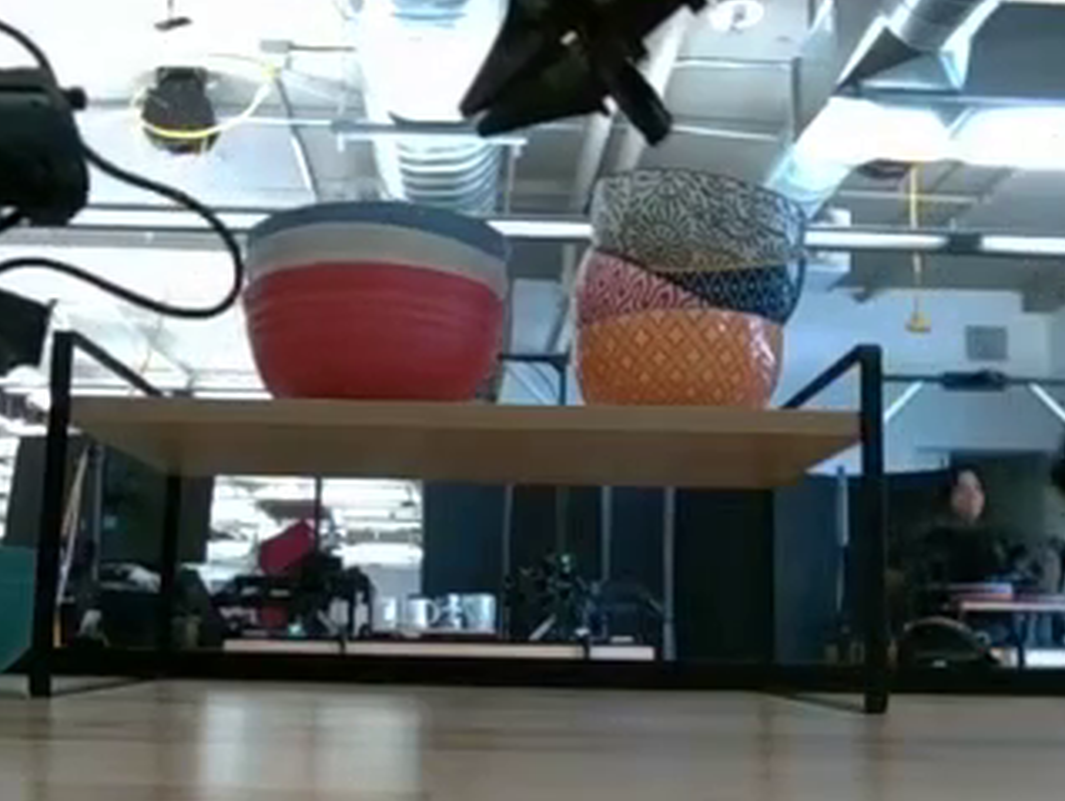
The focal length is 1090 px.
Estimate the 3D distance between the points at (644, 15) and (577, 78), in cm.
5.4
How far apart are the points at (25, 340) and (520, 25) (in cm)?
32.4
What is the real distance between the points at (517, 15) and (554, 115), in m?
0.059
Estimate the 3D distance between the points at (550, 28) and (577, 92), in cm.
5.6
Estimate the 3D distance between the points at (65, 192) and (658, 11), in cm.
33.6
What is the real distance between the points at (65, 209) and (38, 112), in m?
0.047
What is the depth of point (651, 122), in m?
0.666
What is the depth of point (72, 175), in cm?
54.9
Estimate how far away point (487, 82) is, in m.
0.626
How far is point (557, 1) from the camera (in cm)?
58.9
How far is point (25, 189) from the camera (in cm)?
53.9
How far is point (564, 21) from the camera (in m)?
0.600
